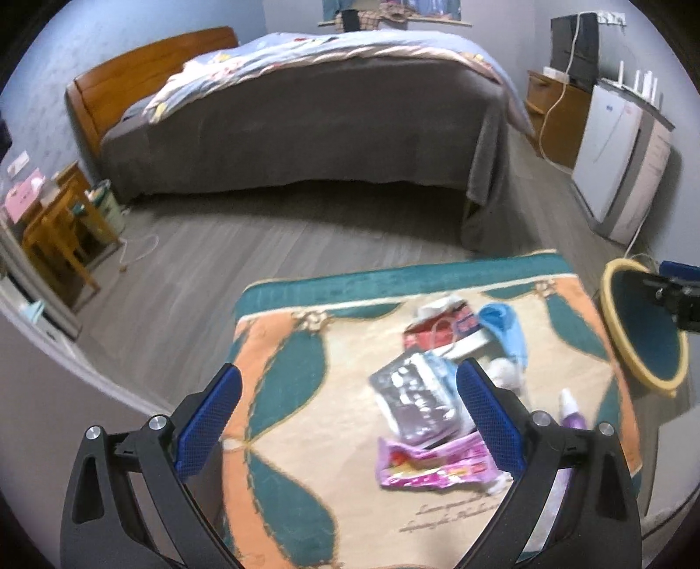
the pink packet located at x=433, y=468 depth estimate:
20.1 centimetres.
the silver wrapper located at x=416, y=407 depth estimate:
23.2 centimetres.
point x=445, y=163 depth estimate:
58.5 centimetres.
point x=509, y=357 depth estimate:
23.7 centimetres.
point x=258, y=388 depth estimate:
27.4 centimetres.
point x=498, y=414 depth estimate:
7.1 centimetres.
